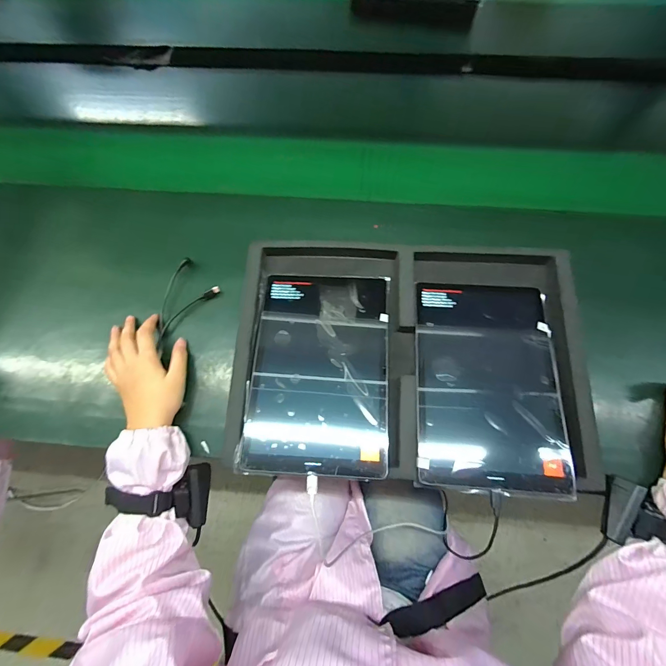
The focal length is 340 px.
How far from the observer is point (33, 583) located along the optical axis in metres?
1.061

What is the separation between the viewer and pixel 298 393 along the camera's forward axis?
1.367 ft

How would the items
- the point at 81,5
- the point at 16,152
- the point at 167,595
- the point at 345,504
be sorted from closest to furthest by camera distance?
the point at 167,595 < the point at 345,504 < the point at 16,152 < the point at 81,5

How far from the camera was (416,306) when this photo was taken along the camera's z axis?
1.496 ft

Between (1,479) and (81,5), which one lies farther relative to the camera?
(81,5)

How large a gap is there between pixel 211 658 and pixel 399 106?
1270 millimetres

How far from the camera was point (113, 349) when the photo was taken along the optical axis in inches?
17.92

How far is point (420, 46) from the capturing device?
0.749 metres

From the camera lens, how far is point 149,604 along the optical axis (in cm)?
34.7

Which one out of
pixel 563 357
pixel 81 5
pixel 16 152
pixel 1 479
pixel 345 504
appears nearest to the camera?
pixel 563 357

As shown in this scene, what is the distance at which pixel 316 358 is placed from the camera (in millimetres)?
441

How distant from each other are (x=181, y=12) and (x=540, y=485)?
4.868 ft

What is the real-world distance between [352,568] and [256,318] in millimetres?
360

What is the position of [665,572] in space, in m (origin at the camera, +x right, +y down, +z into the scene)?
(0.336, 0.242, 0.348)

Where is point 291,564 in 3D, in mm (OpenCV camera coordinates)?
(-62, 345, 513)

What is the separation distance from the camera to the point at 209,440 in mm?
441

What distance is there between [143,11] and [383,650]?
5.013ft

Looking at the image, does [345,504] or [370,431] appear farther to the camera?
[345,504]

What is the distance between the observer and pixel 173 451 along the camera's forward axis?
1.309ft

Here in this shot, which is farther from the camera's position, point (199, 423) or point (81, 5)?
point (81, 5)

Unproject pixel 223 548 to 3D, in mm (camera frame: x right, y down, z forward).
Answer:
(-329, 646, 1031)

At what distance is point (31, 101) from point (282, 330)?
1055 mm

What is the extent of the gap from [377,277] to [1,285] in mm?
635
